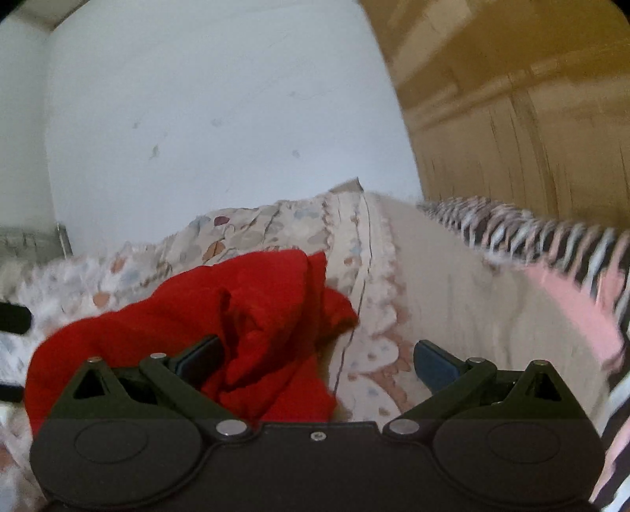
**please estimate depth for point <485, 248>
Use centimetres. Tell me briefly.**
The camera sees point <485, 248> at a depth of 42.6 centimetres.

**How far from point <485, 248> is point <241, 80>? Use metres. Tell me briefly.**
Point <241, 80> and point <485, 248> sit about 1.486 metres from each other.

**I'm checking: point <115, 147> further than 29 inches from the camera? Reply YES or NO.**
YES

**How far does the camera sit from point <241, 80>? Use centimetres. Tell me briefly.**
The distance from the camera to point <241, 80> is 130.1 centimetres.

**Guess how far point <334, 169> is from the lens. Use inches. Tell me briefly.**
Measured from the camera, point <334, 169> is 56.9 inches away.

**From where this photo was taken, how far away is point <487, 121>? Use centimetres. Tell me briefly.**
Point <487, 121> has a depth from the camera of 70.1 centimetres.

